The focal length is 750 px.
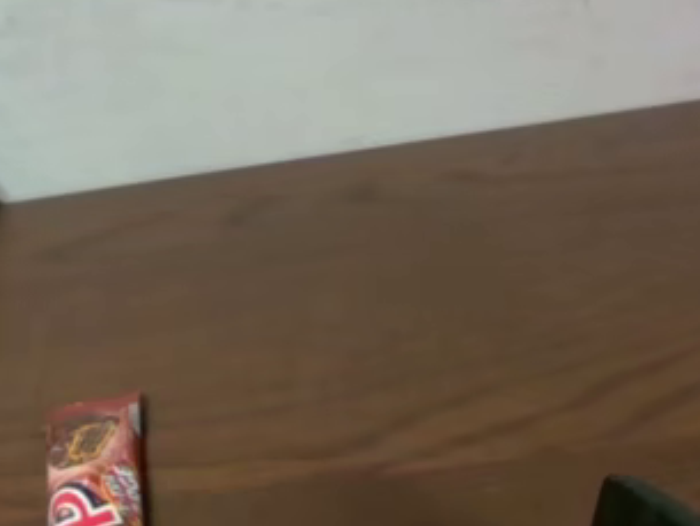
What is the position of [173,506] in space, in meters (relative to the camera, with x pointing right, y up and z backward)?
(-0.073, -0.102, -0.301)

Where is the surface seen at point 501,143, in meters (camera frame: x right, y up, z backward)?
(0.110, 0.089, -0.594)

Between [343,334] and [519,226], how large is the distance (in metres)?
0.147

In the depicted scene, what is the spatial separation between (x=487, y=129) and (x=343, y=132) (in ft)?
0.373

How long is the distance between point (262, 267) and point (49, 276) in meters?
0.144

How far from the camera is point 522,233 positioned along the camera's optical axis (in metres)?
0.477

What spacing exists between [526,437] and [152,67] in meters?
0.378

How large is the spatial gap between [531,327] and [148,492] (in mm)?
206

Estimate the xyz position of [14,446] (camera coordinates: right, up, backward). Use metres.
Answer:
(-0.161, -0.089, -0.335)

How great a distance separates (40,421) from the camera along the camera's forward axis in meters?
0.350

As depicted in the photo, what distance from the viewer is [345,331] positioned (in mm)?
401

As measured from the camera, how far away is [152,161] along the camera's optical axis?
582mm

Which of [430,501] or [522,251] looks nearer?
[430,501]

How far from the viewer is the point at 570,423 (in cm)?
33.7

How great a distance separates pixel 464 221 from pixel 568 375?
15.4 centimetres

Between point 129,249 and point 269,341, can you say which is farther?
point 129,249

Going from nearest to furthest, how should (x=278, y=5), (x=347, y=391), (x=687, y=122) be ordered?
1. (x=347, y=391)
2. (x=278, y=5)
3. (x=687, y=122)

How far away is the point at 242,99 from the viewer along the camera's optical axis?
570mm

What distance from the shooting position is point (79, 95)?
544mm

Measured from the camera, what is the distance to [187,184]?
575 millimetres

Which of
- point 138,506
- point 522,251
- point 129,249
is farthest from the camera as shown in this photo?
point 129,249

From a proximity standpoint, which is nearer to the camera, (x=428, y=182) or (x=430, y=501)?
(x=430, y=501)

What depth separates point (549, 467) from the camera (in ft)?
1.038
